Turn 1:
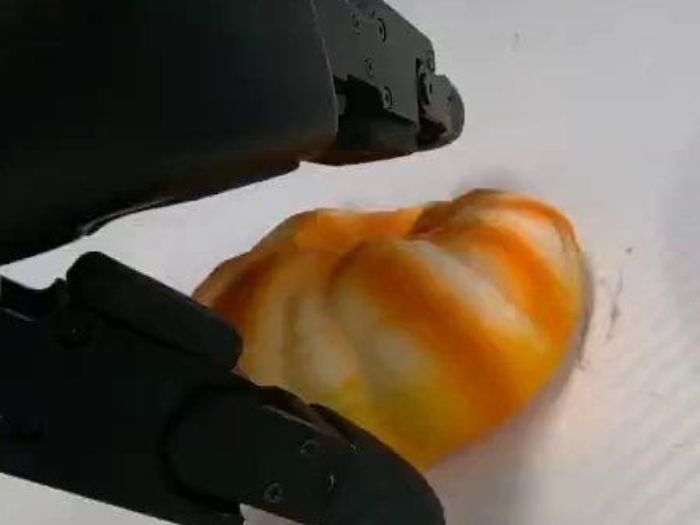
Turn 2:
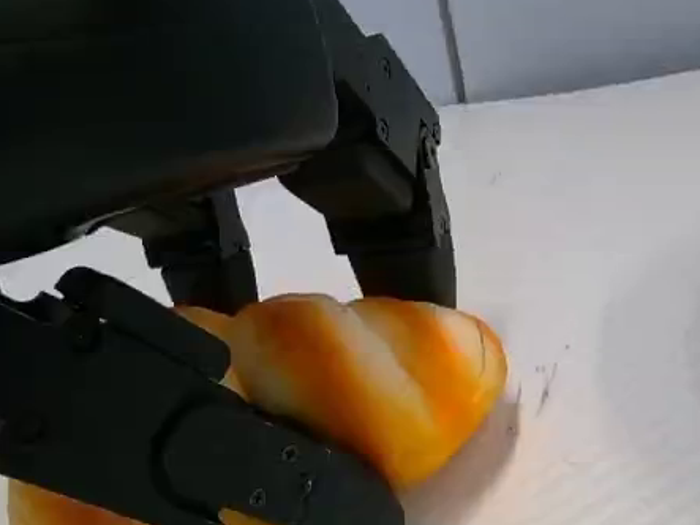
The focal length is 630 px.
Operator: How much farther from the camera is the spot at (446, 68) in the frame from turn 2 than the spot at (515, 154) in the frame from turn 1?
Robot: 23.9cm
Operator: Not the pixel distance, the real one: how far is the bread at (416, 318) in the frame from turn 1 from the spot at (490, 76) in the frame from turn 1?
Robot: 17.3cm
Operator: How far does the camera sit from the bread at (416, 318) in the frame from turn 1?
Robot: 13.0cm
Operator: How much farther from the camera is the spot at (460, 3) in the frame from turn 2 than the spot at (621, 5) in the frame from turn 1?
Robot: 16.7cm
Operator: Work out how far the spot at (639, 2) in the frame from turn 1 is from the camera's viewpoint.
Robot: 25.5cm
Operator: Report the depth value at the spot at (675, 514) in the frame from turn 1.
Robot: 11.1cm
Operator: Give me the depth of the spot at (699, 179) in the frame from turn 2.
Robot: 25.3cm
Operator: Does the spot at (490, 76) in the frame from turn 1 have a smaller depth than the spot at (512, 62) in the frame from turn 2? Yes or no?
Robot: yes
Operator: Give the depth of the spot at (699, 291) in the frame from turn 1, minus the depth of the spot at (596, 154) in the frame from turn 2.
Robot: -16.5cm
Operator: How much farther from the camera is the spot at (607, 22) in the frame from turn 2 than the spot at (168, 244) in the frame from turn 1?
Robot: 7.6cm
